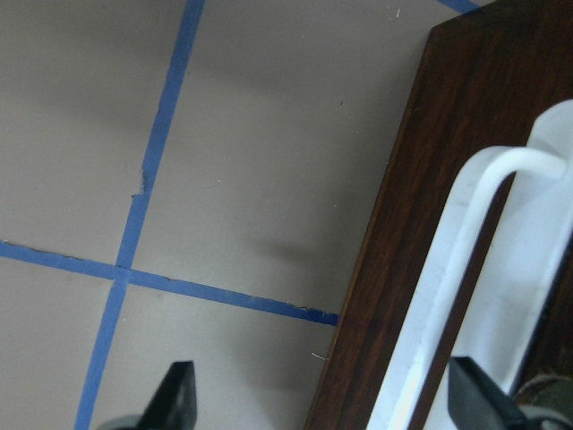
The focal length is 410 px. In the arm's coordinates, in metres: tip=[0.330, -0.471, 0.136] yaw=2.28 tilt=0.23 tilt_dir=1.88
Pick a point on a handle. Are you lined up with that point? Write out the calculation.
Handle: at (484, 268)
Where the gripper would land: (263, 263)
Offset right in the image ~ 0.063 m
Offset up in the image ~ 0.038 m
Image right, in the arm's axes = (cos(yaw), sin(yaw)) = (cos(2.28), sin(2.28)) = (-0.651, 0.759)
Image up, in the arm's axes = (-sin(yaw), cos(yaw)) = (-0.759, -0.651)
Move = offset right * image right + offset up * image up = 0.063 * (-0.651, 0.759) + 0.038 * (-0.759, -0.651) = (-0.070, 0.023) m
New position = tip + move = (0.330, -0.471) + (-0.070, 0.023) = (0.260, -0.448) m
Distance to move = sqrt((-0.070)**2 + 0.023**2) = 0.074 m
Lined up (within 0.02 m)? 0.074 >= 0.02, so no
